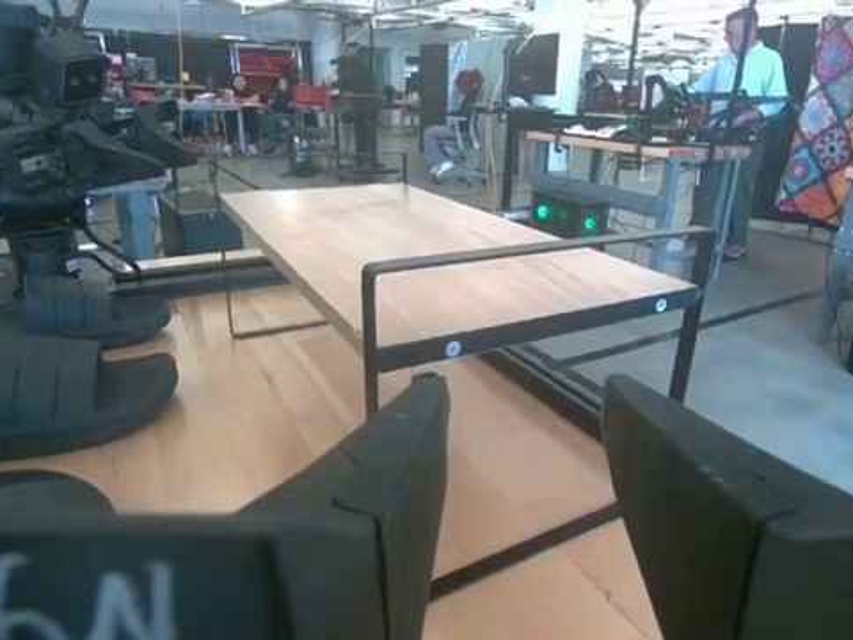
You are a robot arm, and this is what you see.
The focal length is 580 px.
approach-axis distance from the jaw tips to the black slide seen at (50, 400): 253 mm
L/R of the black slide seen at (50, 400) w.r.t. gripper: left
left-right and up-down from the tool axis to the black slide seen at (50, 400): left by 303 mm; down by 136 mm
